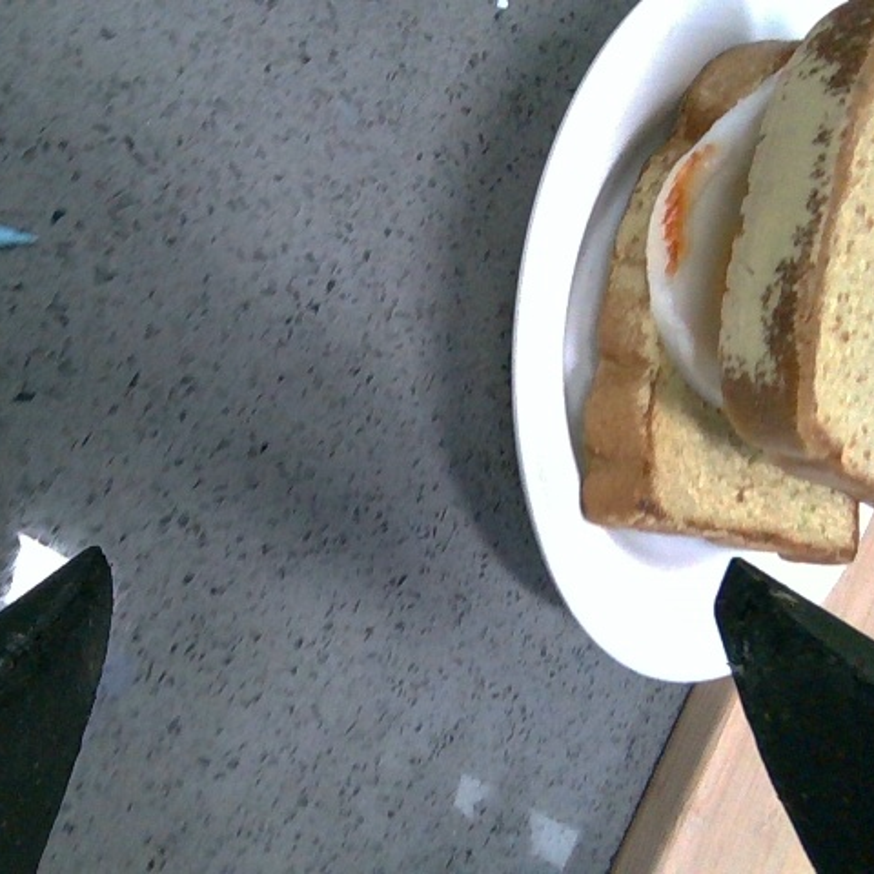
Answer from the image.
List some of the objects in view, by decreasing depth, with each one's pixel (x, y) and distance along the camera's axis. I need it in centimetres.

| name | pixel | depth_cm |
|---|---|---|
| white plate | [647, 599] | 20.0 |
| bread slice | [660, 457] | 17.2 |
| white egg slice | [694, 223] | 15.6 |

